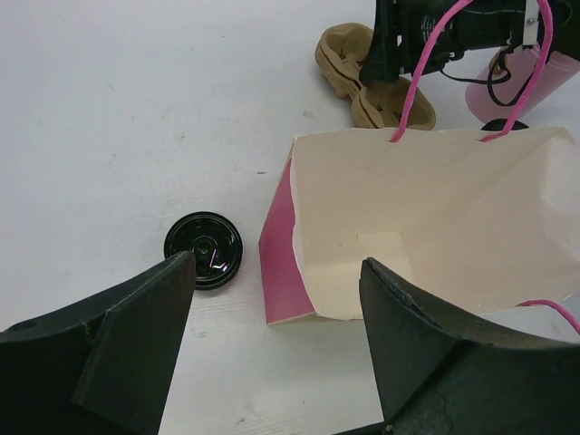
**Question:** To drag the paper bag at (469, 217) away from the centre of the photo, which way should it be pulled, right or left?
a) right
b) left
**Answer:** a

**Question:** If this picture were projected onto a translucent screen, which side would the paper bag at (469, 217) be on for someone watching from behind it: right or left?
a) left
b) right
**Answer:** a

